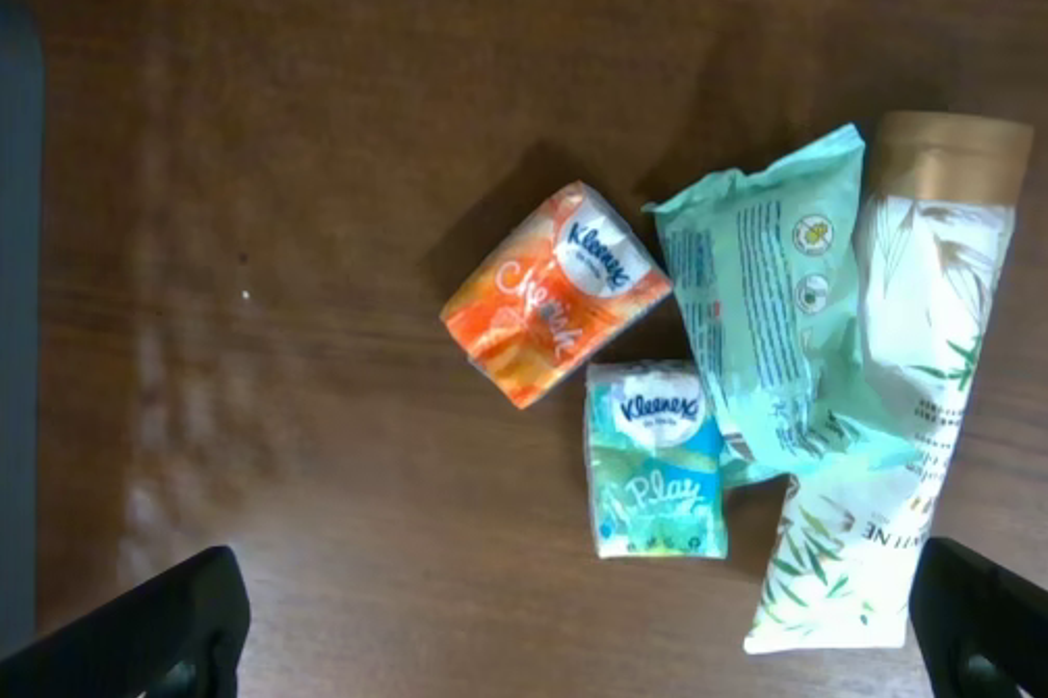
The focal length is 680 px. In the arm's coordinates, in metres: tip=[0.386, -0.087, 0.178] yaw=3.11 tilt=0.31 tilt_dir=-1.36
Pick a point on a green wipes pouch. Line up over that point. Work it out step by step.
Green wipes pouch: pixel (653, 437)
Spot straight below the gripper: (614, 362)
Offset right in the picture ≈ 0.016 m
Offset up in the picture ≈ -0.027 m
Picture right, in the arm's axes = (cos(yaw), sin(yaw)) = (cos(3.11), sin(3.11)) = (-1.000, 0.032)
Picture up, in the arm's axes = (-sin(yaw), cos(yaw)) = (-0.032, -1.000)
Move = offset right × picture right + offset up × picture up = 0.016 × (-1.000, 0.032) + (-0.027) × (-0.032, -1.000) = (-0.015, 0.028) m
New position = tip + move = (0.386, -0.087) + (-0.015, 0.028) = (0.371, -0.059) m
Distance to move = √((-0.015)² + 0.028²) = 0.032 m
Lined up before moving (within 0.02 m)? 0.032 ≥ 0.02, so no
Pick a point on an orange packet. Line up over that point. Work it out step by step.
Orange packet: pixel (570, 279)
Spot straight below the gripper: (614, 362)
Offset right in the picture ≈ -0.016 m
Offset up in the picture ≈ 0.032 m
Picture right, in the arm's axes = (cos(yaw), sin(yaw)) = (cos(3.11), sin(3.11)) = (-1.000, 0.032)
Picture up, in the arm's axes = (-sin(yaw), cos(yaw)) = (-0.032, -1.000)
Move = offset right × picture right + offset up × picture up = -0.016 × (-1.000, 0.032) + 0.032 × (-0.032, -1.000) = (0.015, -0.033) m
New position = tip + move = (0.386, -0.087) + (0.015, -0.033) = (0.401, -0.120) m
Distance to move = √(0.015² + (-0.033)²) = 0.036 m
Lined up before moving (within 0.02 m)? 0.036 ≥ 0.02, so no
